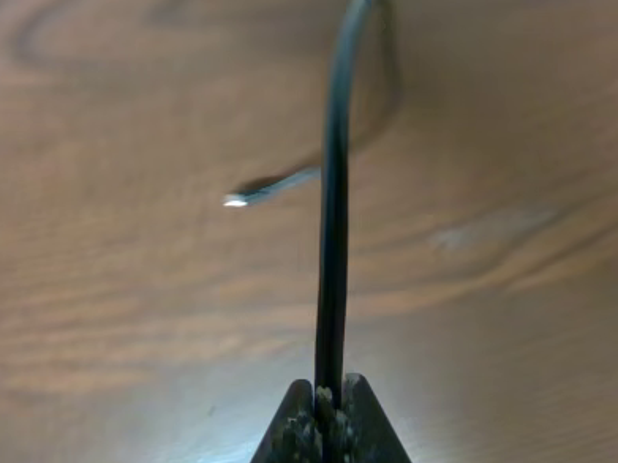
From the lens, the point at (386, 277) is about 0.348 m away.
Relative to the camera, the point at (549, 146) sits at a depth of 0.354 m.
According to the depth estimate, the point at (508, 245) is 0.348 m from the camera.
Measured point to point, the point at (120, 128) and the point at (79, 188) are 0.051 m apart.
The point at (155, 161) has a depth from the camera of 0.359 m.
